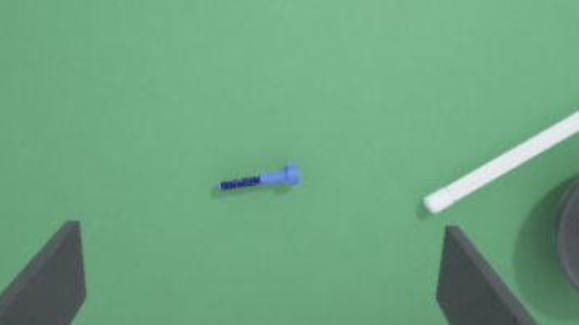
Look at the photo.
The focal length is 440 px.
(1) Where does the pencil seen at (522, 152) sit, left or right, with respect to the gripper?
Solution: Right
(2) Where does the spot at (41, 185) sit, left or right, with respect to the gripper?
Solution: Left
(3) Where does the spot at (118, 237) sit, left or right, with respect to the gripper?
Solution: Left
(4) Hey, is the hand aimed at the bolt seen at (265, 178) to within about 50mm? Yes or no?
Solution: Yes
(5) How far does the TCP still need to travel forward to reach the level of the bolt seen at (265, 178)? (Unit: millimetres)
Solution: 106mm
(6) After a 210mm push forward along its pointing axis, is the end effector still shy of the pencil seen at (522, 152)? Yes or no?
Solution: No
